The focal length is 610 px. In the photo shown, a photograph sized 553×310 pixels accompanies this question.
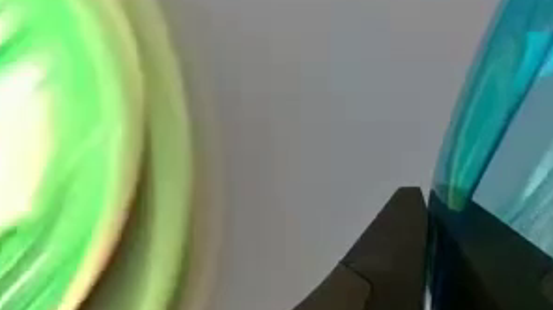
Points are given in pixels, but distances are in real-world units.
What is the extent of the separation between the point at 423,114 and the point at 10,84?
161 mm

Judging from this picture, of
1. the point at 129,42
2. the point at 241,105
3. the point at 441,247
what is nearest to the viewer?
the point at 441,247

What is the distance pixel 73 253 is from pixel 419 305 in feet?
0.522

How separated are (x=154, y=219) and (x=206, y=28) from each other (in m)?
0.081

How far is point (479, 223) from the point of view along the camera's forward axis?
0.086 meters

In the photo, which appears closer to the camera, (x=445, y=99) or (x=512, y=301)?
(x=512, y=301)

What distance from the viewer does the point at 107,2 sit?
198mm

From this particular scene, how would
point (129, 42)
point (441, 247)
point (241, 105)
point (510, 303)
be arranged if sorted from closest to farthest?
1. point (510, 303)
2. point (441, 247)
3. point (129, 42)
4. point (241, 105)

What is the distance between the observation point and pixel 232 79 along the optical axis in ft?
0.806

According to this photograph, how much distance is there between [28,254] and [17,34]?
0.228ft

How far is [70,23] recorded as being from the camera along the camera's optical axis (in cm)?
20.2

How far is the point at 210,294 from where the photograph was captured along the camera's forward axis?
227 millimetres

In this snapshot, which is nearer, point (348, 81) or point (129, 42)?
point (129, 42)

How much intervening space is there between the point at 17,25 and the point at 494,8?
20.1 cm

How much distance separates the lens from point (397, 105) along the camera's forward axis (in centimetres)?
26.1

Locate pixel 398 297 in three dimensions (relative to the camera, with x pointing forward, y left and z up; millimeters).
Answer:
(66, -13, -16)

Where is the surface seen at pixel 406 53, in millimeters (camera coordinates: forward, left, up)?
(264, -58, 45)

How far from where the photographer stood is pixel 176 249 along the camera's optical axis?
21.0 cm

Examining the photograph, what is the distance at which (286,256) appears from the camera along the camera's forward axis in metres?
0.247

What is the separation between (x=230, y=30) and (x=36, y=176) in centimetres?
9.0

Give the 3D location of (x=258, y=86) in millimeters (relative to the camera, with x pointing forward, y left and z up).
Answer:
(248, 6, 28)

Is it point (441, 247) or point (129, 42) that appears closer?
point (441, 247)

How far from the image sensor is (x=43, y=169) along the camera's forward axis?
207 mm
